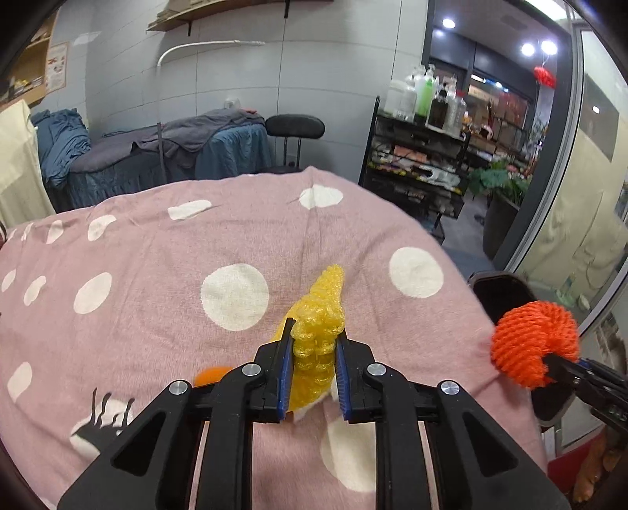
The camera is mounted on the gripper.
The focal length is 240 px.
From the lens, the point at [374, 362] is about 85 mm away.
From the lens, the point at [443, 146] is about 683 mm away.
From the lens, the point at [422, 153] is about 684 mm away.
From the lens, the point at [323, 122] is about 1154 mm away.
From the lens, the point at [218, 174] is about 838 mm away.
From the lens, the point at [484, 120] is about 2880 mm away.
Relative to the camera, the point at [484, 248] sits at a depth of 1847 mm.
